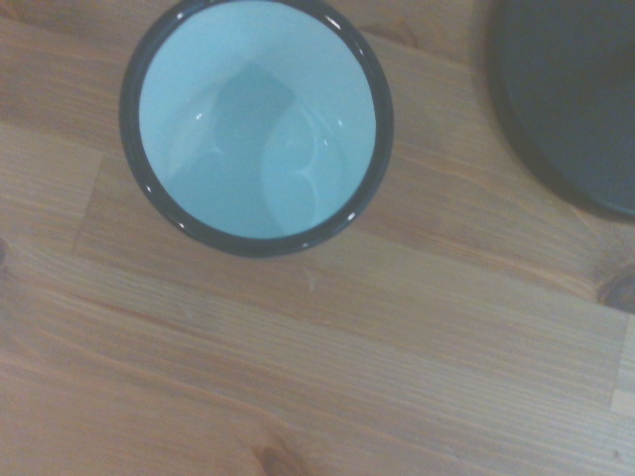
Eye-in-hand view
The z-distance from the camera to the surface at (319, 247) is 281 mm.
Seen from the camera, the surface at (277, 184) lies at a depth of 280 mm.
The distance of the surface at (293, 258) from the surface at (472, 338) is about 93 mm.
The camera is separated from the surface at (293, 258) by 279 mm.
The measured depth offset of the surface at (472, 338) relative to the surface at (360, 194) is 81 mm.
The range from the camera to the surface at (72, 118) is 274 mm.
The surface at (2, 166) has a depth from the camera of 269 mm.
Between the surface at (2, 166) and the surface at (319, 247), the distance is 146 mm.
